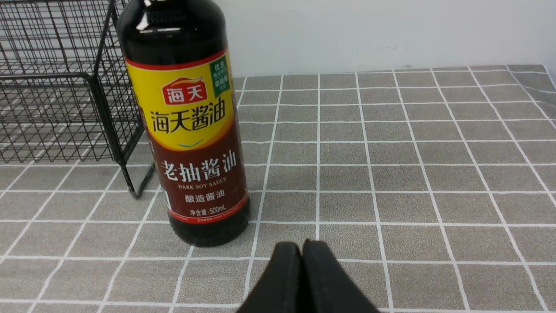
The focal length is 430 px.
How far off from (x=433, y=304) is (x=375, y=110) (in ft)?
0.85

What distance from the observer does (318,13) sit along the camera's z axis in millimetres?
541

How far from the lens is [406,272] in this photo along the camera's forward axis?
1.024 feet

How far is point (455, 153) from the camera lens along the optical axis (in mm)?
424

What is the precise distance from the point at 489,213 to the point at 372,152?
124 millimetres

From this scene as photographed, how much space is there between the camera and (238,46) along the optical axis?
57.2cm

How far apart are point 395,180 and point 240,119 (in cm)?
19.7

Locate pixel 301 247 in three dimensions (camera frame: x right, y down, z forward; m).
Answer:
(0.017, 0.067, 0.320)

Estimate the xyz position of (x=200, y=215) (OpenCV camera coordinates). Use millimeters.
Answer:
(-56, 43, 315)

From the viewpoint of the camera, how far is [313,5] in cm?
53.5

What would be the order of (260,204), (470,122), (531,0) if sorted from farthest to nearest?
(531,0)
(470,122)
(260,204)

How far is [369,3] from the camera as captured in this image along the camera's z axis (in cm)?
53.2

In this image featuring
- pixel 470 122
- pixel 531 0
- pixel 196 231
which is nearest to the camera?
pixel 196 231

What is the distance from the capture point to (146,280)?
12.77 inches

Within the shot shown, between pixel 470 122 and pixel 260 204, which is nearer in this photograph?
pixel 260 204

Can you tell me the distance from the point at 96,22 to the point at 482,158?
1.529ft

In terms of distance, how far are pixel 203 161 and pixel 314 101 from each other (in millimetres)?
271

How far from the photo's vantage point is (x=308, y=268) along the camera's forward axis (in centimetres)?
9.7

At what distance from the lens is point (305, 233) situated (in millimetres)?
351

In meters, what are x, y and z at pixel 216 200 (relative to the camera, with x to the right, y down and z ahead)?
(-0.044, 0.032, 0.310)

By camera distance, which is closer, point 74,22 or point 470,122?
point 470,122

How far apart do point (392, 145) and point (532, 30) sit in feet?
0.88
